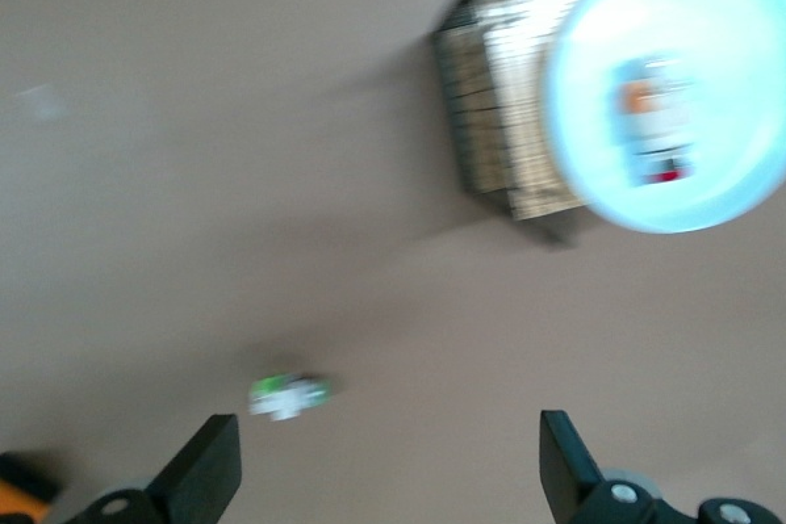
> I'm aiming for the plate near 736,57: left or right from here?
Right, I think.
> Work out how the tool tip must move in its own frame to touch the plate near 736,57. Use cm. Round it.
It's 22 cm to the right, 16 cm up and 19 cm forward.
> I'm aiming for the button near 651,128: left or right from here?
Right, I think.
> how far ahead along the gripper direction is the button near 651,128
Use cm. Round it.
The button near 651,128 is 17 cm ahead.
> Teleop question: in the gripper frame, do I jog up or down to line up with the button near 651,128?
It's up in the gripper's frame.
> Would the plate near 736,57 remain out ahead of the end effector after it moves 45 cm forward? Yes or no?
No
